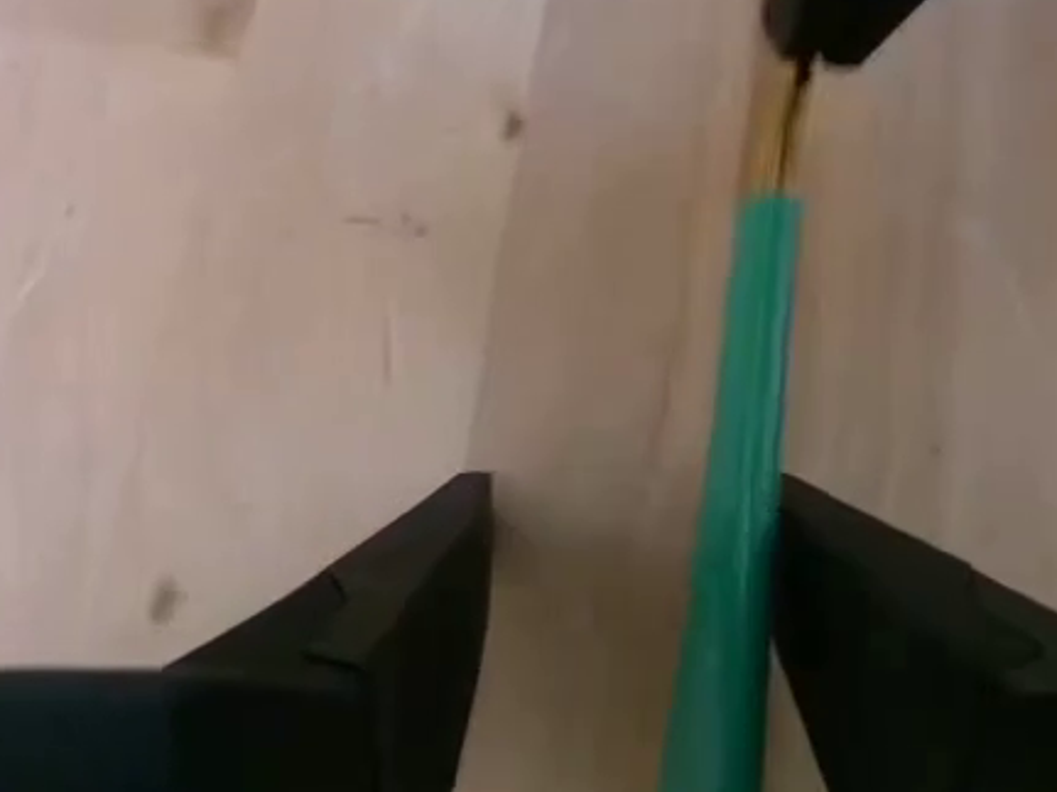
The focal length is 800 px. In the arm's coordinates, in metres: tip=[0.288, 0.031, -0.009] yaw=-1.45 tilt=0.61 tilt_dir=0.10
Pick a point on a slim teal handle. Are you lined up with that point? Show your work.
Slim teal handle: at (732, 489)
Going straight down, the gripper lands at: (631, 514)
Error right in the picture ≈ 0.012 m
Error up in the picture ≈ 0.003 m
Picture right, in the arm's axes = (cos(yaw), sin(yaw)) = (cos(-1.45), sin(-1.45)) = (0.121, -0.993)
Picture up, in the arm's axes = (-sin(yaw), cos(yaw)) = (0.993, 0.121)
Move = error right × picture right + error up × picture up = 0.012 × (0.121, -0.993) + 0.003 × (0.993, 0.121) = (0.004, -0.012) m
Target = tip + move = (0.288, 0.031) + (0.004, -0.012) = (0.292, 0.019) m
Length of the move = √(0.004² + (-0.012)²) = 0.013 m
Lined up (within 0.02 m)? 0.013 < 0.02, so yes
